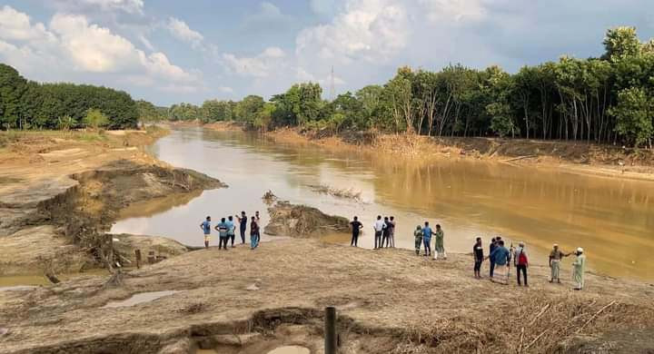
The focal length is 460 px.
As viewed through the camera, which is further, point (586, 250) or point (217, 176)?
point (217, 176)

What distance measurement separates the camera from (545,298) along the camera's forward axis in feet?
38.7

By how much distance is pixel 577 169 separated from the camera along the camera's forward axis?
2114 inches

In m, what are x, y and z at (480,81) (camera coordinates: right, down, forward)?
(26.34, -16.49, 79.69)

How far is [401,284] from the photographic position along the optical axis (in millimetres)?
14805

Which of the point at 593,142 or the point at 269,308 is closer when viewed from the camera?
the point at 269,308

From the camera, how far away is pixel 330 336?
8141 millimetres

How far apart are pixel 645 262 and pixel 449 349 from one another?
17.5m

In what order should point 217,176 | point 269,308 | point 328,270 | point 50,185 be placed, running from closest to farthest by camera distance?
1. point 269,308
2. point 328,270
3. point 50,185
4. point 217,176

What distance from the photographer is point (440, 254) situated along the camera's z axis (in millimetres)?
18984

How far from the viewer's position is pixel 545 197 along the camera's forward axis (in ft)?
130

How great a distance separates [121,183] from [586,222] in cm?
3496

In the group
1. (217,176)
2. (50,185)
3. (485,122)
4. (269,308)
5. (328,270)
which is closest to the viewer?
(269,308)

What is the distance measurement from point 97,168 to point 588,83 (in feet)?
178

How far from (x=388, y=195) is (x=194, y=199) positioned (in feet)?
53.4

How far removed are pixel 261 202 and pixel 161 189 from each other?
900 centimetres

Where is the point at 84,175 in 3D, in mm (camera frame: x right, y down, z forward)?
(-20421, -115, 39062)

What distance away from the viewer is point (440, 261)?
18.4 meters

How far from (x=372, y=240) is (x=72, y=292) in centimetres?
1543

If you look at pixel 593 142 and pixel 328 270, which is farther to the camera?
pixel 593 142

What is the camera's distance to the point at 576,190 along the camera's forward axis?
140 ft

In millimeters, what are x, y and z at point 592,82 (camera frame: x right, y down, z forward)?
(31074, -11102, 54156)

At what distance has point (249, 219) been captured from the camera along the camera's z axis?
29609 mm
